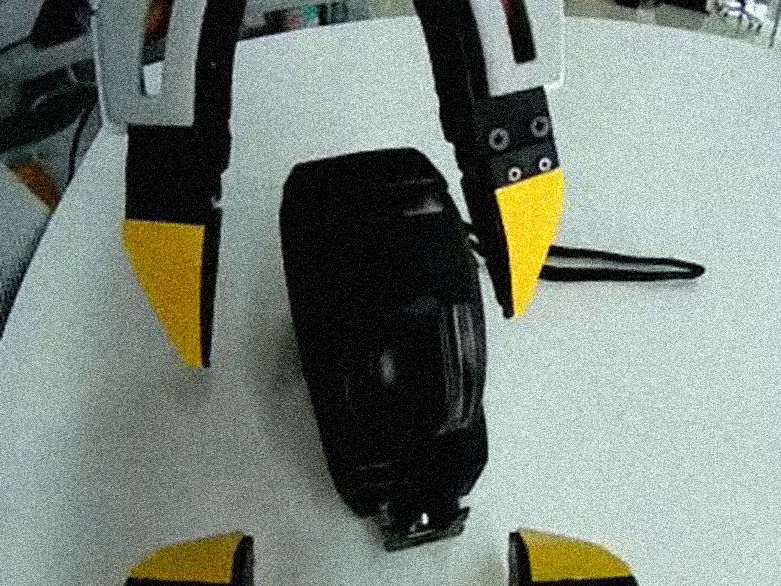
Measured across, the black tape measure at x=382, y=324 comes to 4.2 cm.
